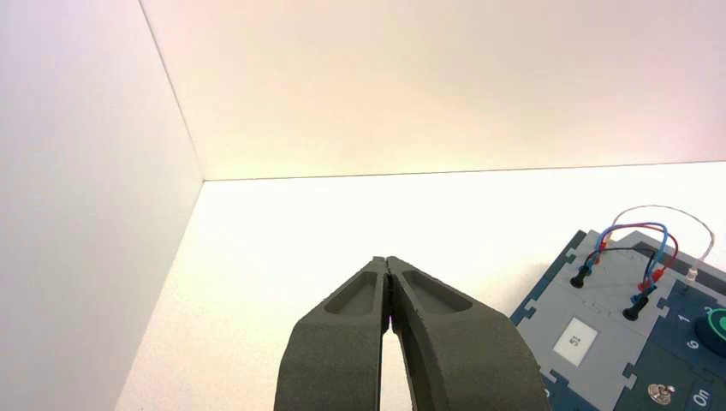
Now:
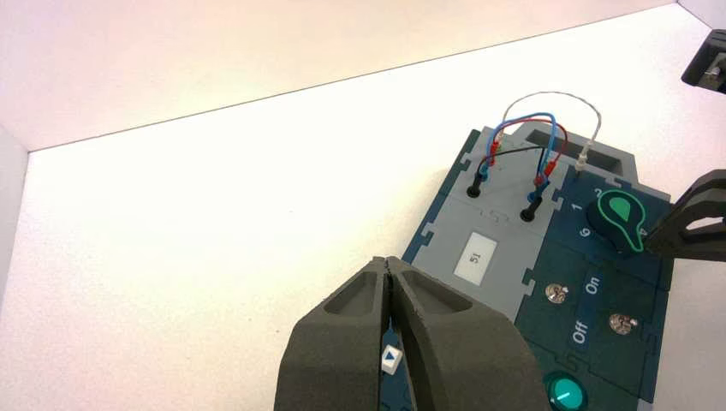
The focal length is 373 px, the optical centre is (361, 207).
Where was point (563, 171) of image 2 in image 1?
[670, 283]
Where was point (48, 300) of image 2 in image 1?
[194, 295]
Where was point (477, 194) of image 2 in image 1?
[580, 285]
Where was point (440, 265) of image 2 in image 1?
[540, 338]
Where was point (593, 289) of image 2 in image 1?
[702, 401]
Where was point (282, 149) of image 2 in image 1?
[399, 217]
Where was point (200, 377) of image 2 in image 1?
hidden
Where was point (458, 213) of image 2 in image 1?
[560, 298]
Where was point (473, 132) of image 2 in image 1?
[580, 232]
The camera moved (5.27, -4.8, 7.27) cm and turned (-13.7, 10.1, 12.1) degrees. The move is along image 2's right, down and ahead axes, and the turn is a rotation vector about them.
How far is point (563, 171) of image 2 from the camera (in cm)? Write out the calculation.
Match in image 1: (670, 283)
Lens distortion: small
Corrected for the turn = (670, 283) rotated by (13.7, -10.1, -12.1) degrees = (572, 138)
Shift in y = 138 - 171 = -33 px
Pixels from centre = 138 - 207 = -69 px
Depth = (focal length × move down - pixels from centre × move ahead) / shift = (373 × (-4.8) - (-69) × 7.27) / (-33) = (-1790.4 - (-501.63)) / (-33) = -1288.77 / (-33) = 39.1 cm
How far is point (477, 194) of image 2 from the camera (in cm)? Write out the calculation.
Match in image 1: (580, 285)
Lens distortion: small
Corrected for the turn = (580, 285) rotated by (13.7, -10.1, -12.1) degrees = (499, 156)
Shift in y = 156 - 194 = -38 px
Pixels from centre = 156 - 207 = -51 px
Depth = (focal length × move down - pixels from centre × move ahead) / shift = (373 × (-4.8) - (-51) × 7.27) / (-38) = (-1790.4 - (-370.77)) / (-38) = -1419.63 / (-38) = 37.4 cm
